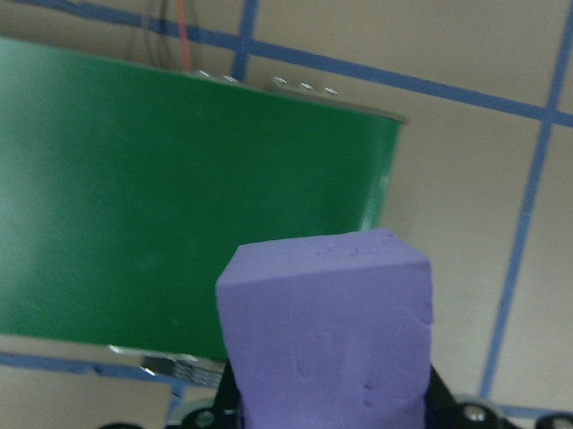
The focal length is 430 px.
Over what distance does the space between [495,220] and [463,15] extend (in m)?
0.152

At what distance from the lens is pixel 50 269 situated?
22.4cm

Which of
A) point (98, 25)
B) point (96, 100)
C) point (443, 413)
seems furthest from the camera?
point (98, 25)

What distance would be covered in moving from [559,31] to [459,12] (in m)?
0.081

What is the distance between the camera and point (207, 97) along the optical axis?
0.732 feet

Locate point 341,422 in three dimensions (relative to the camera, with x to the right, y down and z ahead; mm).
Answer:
(16, 60, 123)

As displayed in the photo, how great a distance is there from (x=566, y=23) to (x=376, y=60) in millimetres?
151

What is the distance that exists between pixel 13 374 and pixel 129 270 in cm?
14.8

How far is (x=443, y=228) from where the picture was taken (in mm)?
322

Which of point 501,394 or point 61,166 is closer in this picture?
point 61,166

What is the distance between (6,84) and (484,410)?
243mm

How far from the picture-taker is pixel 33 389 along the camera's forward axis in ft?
0.984

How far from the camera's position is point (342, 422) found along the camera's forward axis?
12.3cm

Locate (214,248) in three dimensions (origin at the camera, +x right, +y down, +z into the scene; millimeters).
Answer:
(-39, 18, 233)

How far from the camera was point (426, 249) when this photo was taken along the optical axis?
0.322 meters

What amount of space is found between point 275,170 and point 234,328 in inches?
4.96

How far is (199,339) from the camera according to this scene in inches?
9.28

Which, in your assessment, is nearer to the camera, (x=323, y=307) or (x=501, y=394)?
(x=323, y=307)

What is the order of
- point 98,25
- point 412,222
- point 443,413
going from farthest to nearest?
point 412,222 > point 98,25 > point 443,413

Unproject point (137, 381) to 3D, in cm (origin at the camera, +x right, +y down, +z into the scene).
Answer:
(-10.6, 11.9, 30.8)

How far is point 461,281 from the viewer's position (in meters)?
0.329

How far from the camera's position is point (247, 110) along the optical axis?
226 millimetres

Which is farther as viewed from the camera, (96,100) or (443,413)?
(96,100)
